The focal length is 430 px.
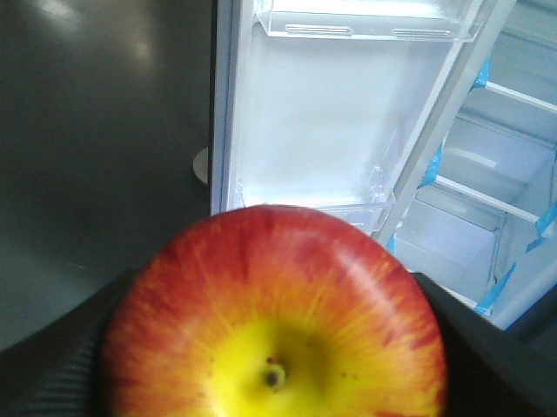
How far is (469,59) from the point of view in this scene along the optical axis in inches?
25.35

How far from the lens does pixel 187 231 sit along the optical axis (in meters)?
0.101

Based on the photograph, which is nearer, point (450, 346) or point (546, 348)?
point (450, 346)

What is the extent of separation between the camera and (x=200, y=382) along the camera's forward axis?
0.082 m

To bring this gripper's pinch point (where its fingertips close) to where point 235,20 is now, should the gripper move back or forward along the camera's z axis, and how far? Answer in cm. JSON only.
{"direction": "forward", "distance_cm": 40.1}

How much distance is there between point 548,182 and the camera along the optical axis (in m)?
1.086

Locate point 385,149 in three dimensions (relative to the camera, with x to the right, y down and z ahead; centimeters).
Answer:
(18.9, -7.8, 76.3)

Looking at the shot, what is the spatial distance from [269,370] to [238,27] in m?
0.491

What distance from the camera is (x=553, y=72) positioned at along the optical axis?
3.481 ft

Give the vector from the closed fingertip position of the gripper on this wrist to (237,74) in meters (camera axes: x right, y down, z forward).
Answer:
(-0.053, -0.185, 0.438)

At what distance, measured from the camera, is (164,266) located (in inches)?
3.65

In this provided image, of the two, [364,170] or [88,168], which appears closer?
[364,170]

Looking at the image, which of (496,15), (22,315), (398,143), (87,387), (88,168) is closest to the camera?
(87,387)

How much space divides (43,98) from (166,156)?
72.2cm

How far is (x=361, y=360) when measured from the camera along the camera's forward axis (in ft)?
0.278

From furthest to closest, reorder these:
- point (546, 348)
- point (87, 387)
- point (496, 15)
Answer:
point (546, 348)
point (496, 15)
point (87, 387)

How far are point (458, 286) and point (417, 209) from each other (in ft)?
0.894

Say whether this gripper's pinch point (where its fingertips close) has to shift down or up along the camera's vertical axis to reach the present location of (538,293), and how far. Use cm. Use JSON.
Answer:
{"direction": "down", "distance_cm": 18.3}

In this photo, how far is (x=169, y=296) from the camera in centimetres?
8.8

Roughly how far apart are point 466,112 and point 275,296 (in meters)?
1.271

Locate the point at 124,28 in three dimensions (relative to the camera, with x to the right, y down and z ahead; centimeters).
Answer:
(-93.6, -101.4, 265.3)

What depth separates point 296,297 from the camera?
87 mm

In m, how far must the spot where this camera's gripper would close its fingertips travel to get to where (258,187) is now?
0.652

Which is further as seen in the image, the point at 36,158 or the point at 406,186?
the point at 36,158

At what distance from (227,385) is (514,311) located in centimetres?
108.5

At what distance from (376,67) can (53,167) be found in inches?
60.23

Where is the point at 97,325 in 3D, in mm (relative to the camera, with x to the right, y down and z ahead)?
(-36, 27, 88)
